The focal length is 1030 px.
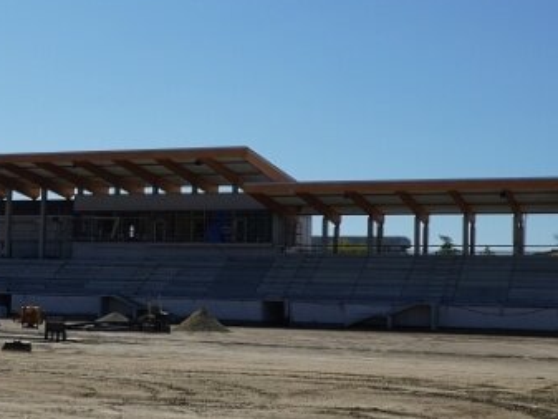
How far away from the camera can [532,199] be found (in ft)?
200

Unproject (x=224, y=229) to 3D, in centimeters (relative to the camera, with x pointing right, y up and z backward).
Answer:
(-361, -131, -6819)

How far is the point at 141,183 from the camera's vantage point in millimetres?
70727

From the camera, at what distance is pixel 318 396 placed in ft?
63.5

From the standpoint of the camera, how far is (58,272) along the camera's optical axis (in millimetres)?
67050

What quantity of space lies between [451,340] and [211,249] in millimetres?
25212

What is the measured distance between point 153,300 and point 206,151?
30.4 ft

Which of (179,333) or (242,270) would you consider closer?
(179,333)

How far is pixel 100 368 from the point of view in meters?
24.8

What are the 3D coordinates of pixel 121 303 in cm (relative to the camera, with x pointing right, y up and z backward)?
(-918, -553, -6000)

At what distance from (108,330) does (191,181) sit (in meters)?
24.0

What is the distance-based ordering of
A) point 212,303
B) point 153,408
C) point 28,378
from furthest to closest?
1. point 212,303
2. point 28,378
3. point 153,408

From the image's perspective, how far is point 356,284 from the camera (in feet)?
200

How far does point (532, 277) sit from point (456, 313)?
5606mm

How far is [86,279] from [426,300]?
2178 cm

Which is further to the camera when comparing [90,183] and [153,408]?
[90,183]

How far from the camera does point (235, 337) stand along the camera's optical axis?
1736 inches

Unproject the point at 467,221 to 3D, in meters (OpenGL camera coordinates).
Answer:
(11.29, -0.69, -64.55)

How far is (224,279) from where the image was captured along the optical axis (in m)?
63.5

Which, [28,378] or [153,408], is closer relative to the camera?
[153,408]

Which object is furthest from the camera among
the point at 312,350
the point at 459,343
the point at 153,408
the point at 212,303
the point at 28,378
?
the point at 212,303

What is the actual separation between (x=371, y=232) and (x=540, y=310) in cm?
1629

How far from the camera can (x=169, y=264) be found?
219ft
